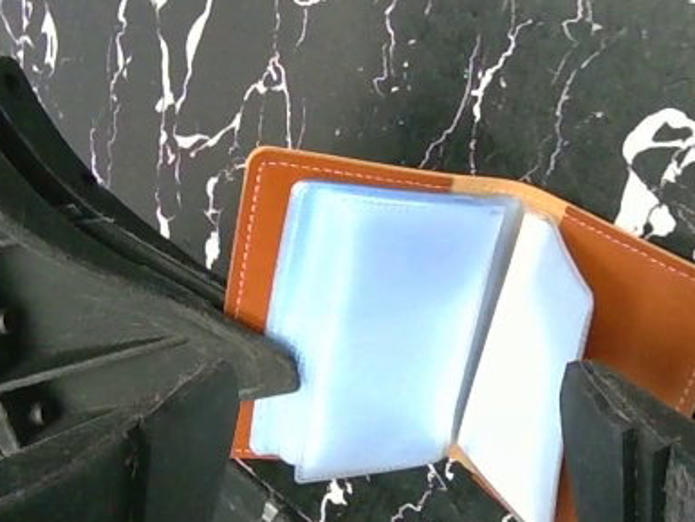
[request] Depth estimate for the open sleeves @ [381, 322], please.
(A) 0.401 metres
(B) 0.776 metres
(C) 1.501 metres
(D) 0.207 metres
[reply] (D)
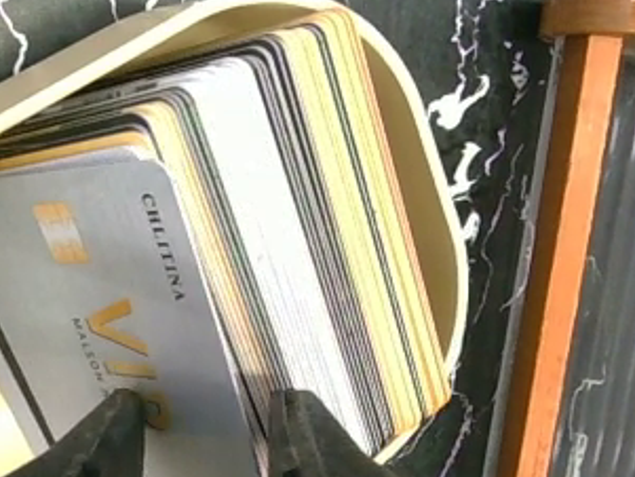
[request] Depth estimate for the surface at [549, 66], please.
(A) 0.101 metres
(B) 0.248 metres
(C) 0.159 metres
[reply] (B)
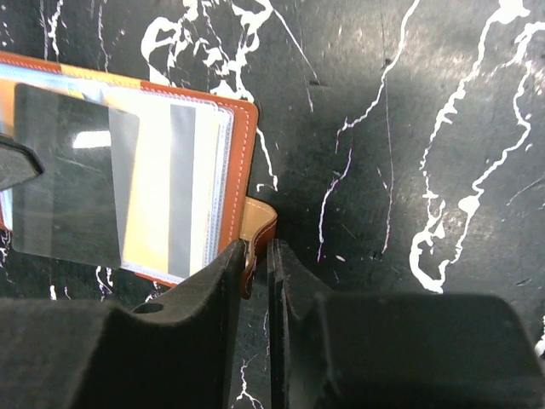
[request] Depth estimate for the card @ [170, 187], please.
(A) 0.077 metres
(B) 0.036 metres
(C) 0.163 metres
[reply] (C)
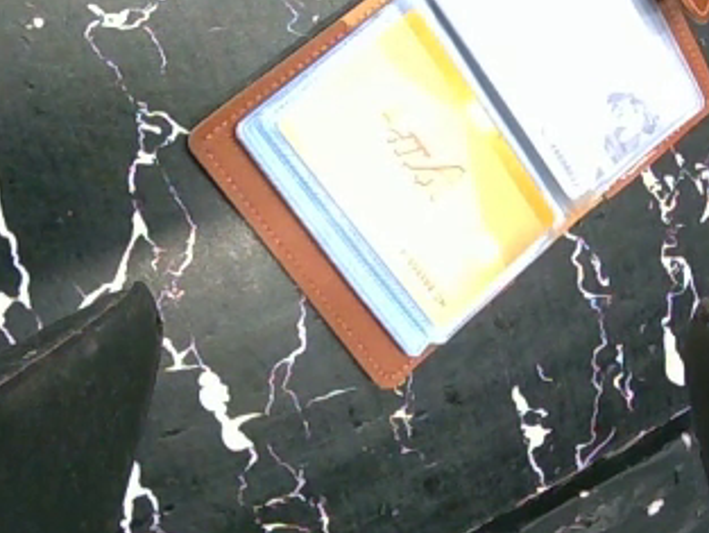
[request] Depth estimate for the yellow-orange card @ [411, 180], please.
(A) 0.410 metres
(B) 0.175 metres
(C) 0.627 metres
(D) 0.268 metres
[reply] (D)
